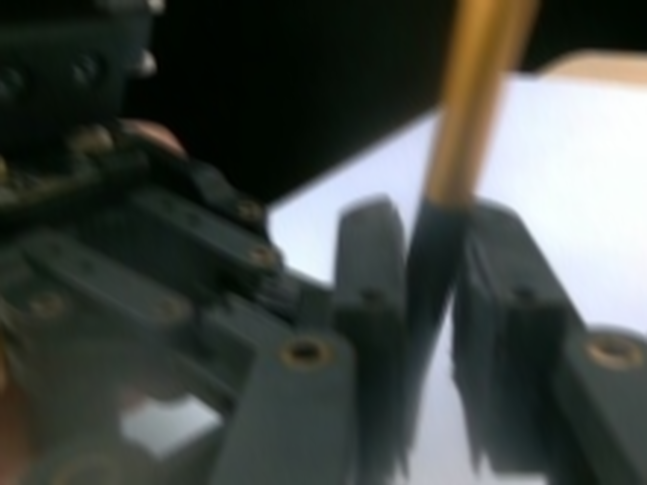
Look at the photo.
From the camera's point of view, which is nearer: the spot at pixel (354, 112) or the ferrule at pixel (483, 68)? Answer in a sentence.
Between the spot at pixel (354, 112) and the ferrule at pixel (483, 68), the one that comes first in depth is the ferrule at pixel (483, 68).
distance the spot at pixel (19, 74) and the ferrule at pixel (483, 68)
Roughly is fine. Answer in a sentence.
The spot at pixel (19, 74) and the ferrule at pixel (483, 68) are 0.12 metres apart.
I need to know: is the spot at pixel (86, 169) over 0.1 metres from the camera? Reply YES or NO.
YES
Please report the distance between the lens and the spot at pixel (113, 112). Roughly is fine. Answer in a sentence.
The scene depth at the spot at pixel (113, 112) is 0.17 metres.
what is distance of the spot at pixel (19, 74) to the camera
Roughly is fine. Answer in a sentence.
Measured from the camera, the spot at pixel (19, 74) is 0.14 metres away.
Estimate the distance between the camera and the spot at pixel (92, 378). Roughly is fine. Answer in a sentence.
The estimated depth of the spot at pixel (92, 378) from the camera is 0.13 metres.
